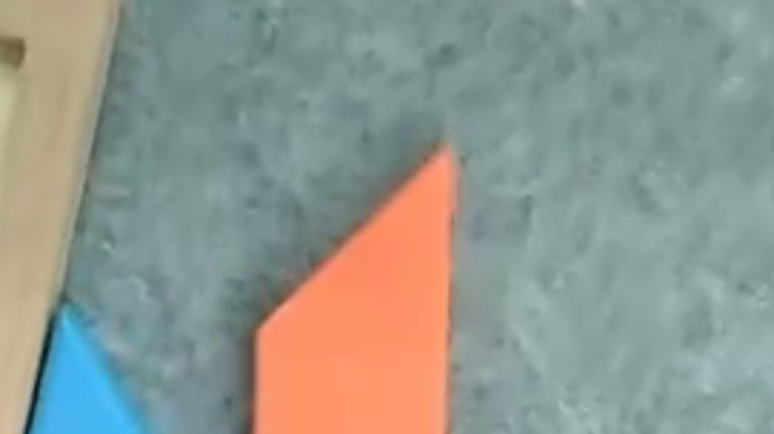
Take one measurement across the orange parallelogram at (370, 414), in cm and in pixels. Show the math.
Physical size ~ 2.6 cm
Endpoints: (255, 410), (447, 417)
Size in the image = sqrt((447 - 255)**2 + (417 - 410)**2) = 192 px
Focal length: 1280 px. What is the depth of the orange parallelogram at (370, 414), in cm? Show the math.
Distance from the camera = focal length * physical size / size in the image = 1280 * 2.6 / 192 = 17.3 cm
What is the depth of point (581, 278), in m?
0.178
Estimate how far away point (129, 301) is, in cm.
17.9
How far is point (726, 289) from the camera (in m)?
0.178
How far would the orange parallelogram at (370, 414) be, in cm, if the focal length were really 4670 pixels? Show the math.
Distance from the camera = focal length * physical size / size in the image = 4670 * 2.6 / 192 = 63.2 cm
